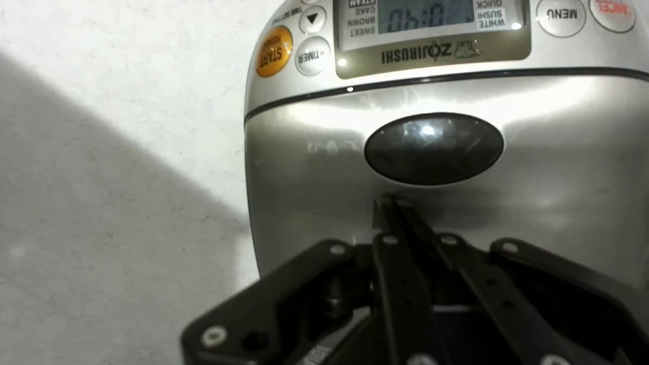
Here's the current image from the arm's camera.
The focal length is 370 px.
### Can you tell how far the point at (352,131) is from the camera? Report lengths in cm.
17.1

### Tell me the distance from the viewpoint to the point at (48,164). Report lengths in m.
0.470

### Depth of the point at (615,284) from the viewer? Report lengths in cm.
10.3

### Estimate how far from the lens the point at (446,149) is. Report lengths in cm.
16.4

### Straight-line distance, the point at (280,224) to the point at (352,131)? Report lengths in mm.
66

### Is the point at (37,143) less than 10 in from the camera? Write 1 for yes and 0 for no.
0

